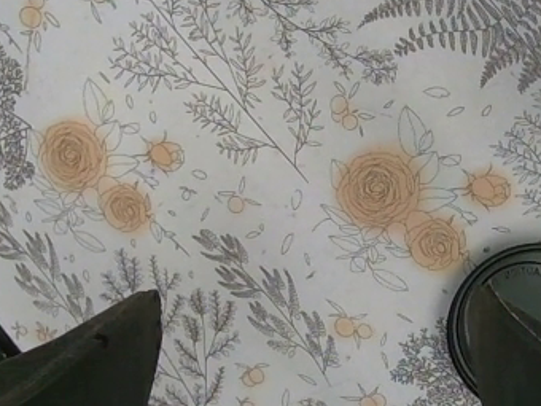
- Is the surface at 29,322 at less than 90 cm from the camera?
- Yes.
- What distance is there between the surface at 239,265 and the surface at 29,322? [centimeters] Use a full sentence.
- The Euclidean distance from the surface at 239,265 to the surface at 29,322 measures 13.9 cm.
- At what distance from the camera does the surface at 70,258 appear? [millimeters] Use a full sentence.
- From the viewpoint of this photo, the surface at 70,258 is 372 mm away.
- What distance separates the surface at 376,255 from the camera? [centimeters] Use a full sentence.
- The depth of the surface at 376,255 is 32.9 cm.
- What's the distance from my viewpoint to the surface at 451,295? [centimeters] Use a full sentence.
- Measured from the camera, the surface at 451,295 is 32.3 cm away.
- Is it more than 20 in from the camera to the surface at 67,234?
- No.
